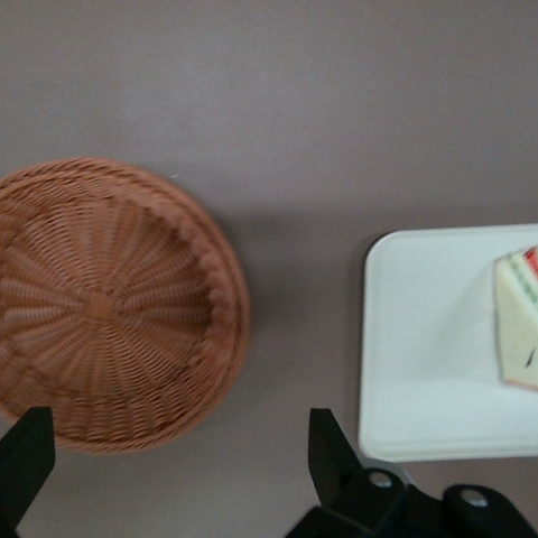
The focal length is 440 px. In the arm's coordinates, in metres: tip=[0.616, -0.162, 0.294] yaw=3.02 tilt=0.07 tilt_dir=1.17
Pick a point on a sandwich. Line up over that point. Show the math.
Sandwich: pixel (537, 319)
Where the gripper would land: (207, 268)
Offset right in the picture ≈ 0.308 m
Offset up in the picture ≈ -0.048 m
Picture right, in the arm's axes = (cos(yaw), sin(yaw)) = (cos(3.02), sin(3.02)) = (-0.993, 0.121)
Picture up, in the arm's axes = (-sin(yaw), cos(yaw)) = (-0.121, -0.993)
Move = offset right × picture right + offset up × picture up = 0.308 × (-0.993, 0.121) + (-0.048) × (-0.121, -0.993) = (-0.300, 0.085) m
New position = tip + move = (0.616, -0.162) + (-0.300, 0.085) = (0.316, -0.077) m
Length of the move = √((-0.300)² + 0.085²) = 0.312 m
Lined up to begin with (within 0.02 m)? 0.312 ≥ 0.02, so no
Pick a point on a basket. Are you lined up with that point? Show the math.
Basket: pixel (91, 303)
Where the gripper would land: (207, 268)
Offset right in the picture ≈ -0.120 m
Offset up in the picture ≈ -0.042 m
Picture right, in the arm's axes = (cos(yaw), sin(yaw)) = (cos(3.02), sin(3.02)) = (-0.993, 0.121)
Picture up, in the arm's axes = (-sin(yaw), cos(yaw)) = (-0.121, -0.993)
Move = offset right × picture right + offset up × picture up = -0.120 × (-0.993, 0.121) + (-0.042) × (-0.121, -0.993) = (0.124, 0.027) m
New position = tip + move = (0.616, -0.162) + (0.124, 0.027) = (0.740, -0.135) m
Length of the move = √(0.124² + 0.027²) = 0.127 m
Lined up (within 0.02 m)? 0.127 ≥ 0.02, so no
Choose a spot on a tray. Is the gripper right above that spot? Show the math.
Tray: pixel (427, 336)
Where the gripper would land: (207, 268)
Offset right in the picture ≈ 0.233 m
Offset up in the picture ≈ -0.085 m
Picture right, in the arm's axes = (cos(yaw), sin(yaw)) = (cos(3.02), sin(3.02)) = (-0.993, 0.121)
Picture up, in the arm's axes = (-sin(yaw), cos(yaw)) = (-0.121, -0.993)
Move = offset right × picture right + offset up × picture up = 0.233 × (-0.993, 0.121) + (-0.085) × (-0.121, -0.993) = (-0.221, 0.113) m
New position = tip + move = (0.616, -0.162) + (-0.221, 0.113) = (0.395, -0.049) m
Length of the move = √((-0.221)² + 0.113²) = 0.248 m
Lined up (within 0.02 m)? 0.248 ≥ 0.02, so no
